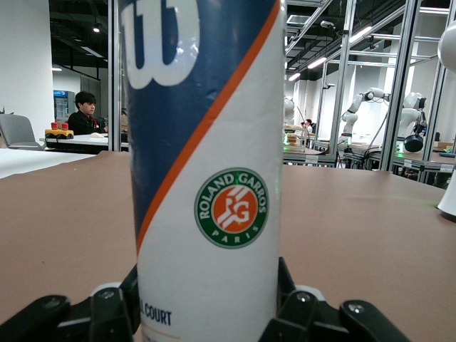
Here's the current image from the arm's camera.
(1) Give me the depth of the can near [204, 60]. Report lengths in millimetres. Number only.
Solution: 86
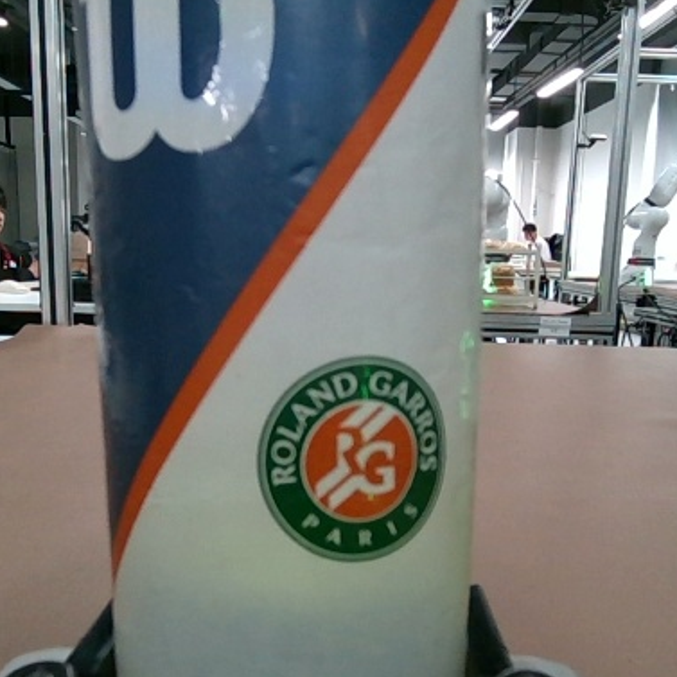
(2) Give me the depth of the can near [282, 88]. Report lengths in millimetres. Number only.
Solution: 88
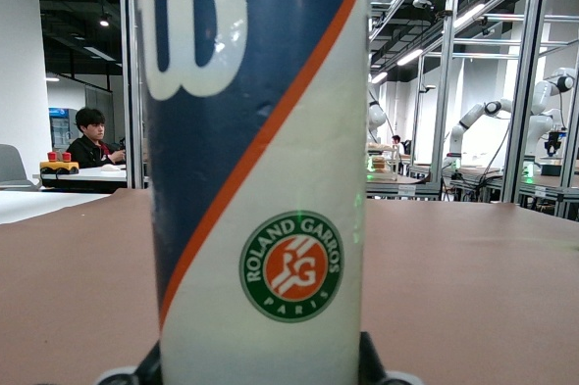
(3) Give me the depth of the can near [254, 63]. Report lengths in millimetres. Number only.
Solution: 87
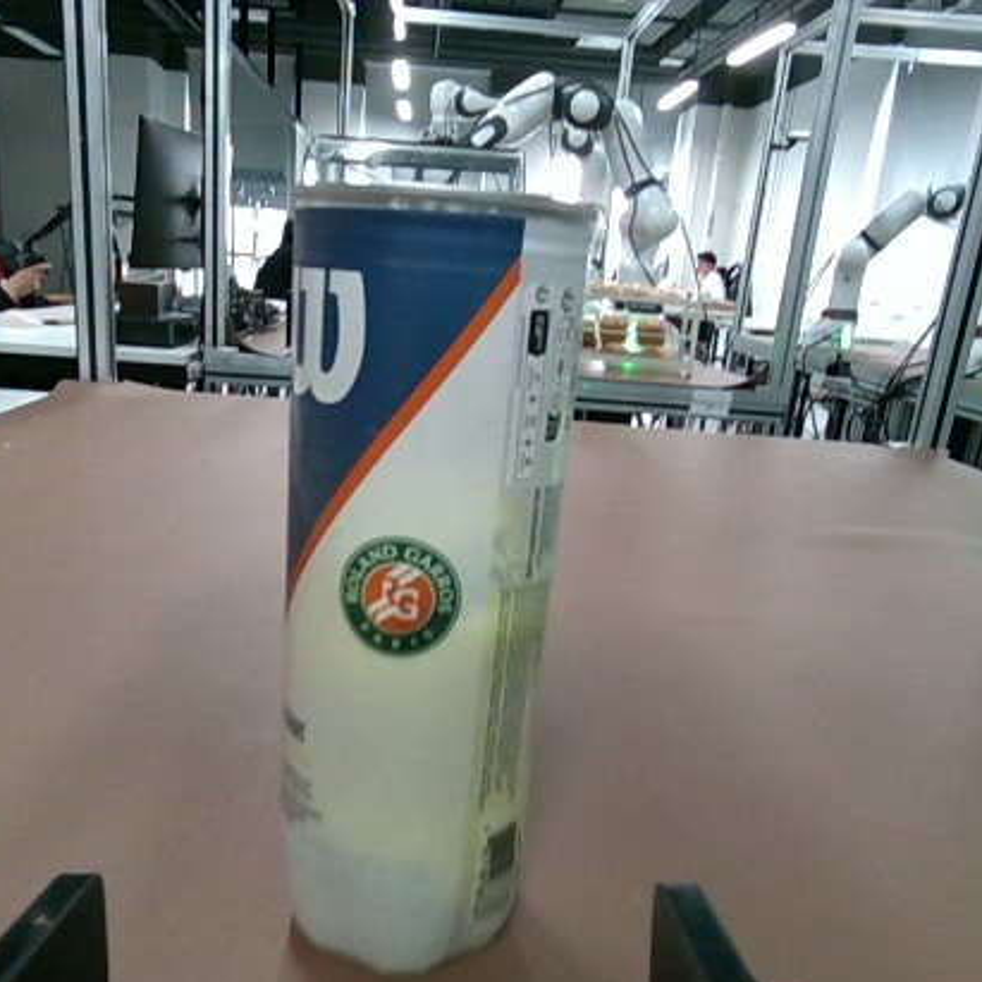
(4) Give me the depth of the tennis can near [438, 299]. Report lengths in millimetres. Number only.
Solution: 199
